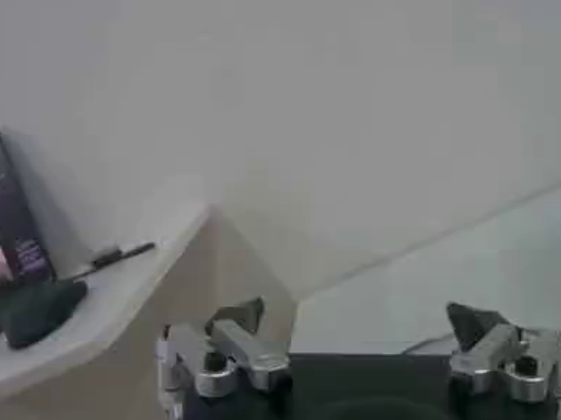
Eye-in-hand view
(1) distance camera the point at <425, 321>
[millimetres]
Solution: Roughly 556mm
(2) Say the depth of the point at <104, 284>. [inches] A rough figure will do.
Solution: Roughly 23in
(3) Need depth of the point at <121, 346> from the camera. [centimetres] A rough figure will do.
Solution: Roughly 85cm
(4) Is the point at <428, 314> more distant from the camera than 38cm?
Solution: Yes
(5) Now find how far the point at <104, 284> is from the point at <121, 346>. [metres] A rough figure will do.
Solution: Roughly 0.31m
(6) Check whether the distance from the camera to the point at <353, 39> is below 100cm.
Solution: Yes
